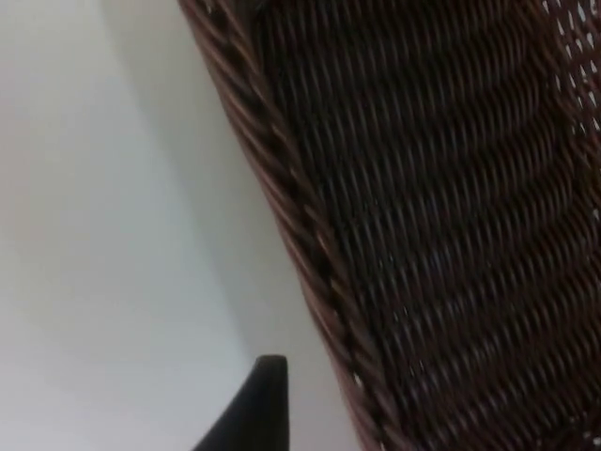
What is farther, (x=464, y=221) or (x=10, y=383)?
(x=464, y=221)

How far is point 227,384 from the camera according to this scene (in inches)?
9.34

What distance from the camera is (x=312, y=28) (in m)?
0.25

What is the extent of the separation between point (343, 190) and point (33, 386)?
0.14m

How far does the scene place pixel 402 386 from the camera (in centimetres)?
25.3

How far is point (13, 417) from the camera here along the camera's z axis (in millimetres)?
214

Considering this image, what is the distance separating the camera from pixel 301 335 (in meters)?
0.25

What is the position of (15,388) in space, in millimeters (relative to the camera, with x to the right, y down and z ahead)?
(-107, 57, 215)

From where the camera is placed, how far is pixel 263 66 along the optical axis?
0.795ft

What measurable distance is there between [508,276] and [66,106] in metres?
0.21

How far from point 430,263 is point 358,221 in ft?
0.13

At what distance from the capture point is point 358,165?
0.25 metres

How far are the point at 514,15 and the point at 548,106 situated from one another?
1.84 inches

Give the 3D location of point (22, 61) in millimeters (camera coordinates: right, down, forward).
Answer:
(-109, -67, 224)

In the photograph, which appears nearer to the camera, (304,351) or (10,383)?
(10,383)

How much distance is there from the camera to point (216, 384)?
9.29 inches

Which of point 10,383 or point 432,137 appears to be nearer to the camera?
point 10,383

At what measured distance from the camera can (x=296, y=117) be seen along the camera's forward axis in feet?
0.81

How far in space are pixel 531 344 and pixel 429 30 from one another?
0.15 m

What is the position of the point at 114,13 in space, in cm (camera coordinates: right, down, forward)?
(-7.7, -9.0, 23.6)

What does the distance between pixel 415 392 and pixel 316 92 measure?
13.8cm
